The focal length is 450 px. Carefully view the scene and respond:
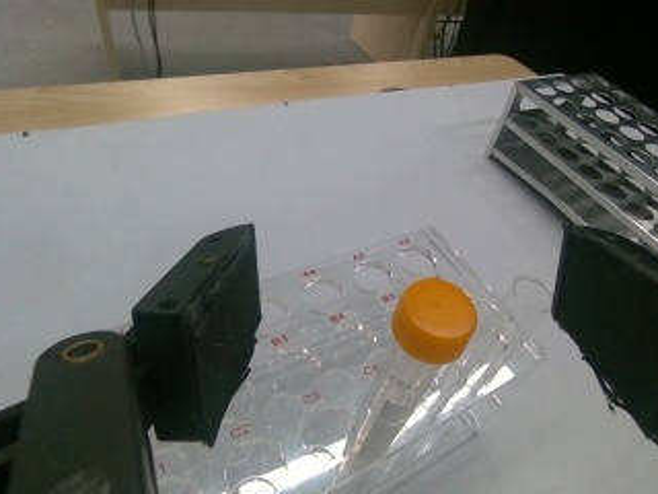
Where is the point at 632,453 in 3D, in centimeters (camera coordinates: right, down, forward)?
(15.8, 10.8, 21.9)

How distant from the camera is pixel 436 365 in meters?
0.115

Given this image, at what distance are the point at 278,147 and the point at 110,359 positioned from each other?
12.25 inches

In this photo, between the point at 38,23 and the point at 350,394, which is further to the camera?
the point at 38,23

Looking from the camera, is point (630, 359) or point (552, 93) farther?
point (552, 93)

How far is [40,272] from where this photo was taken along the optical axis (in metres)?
0.252

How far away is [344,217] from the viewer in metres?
0.316

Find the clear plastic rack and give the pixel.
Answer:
(338,379)

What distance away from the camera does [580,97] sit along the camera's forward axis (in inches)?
13.51

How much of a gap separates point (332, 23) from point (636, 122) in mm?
2371

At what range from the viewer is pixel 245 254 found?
0.292 feet

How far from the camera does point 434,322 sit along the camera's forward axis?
0.111m

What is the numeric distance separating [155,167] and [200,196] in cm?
4.4

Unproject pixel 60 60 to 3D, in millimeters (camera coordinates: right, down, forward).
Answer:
(-1013, -707, 1761)

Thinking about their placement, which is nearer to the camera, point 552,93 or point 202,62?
point 552,93

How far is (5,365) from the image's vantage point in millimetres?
215

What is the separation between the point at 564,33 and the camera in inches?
43.80

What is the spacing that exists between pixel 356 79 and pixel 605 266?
472 mm
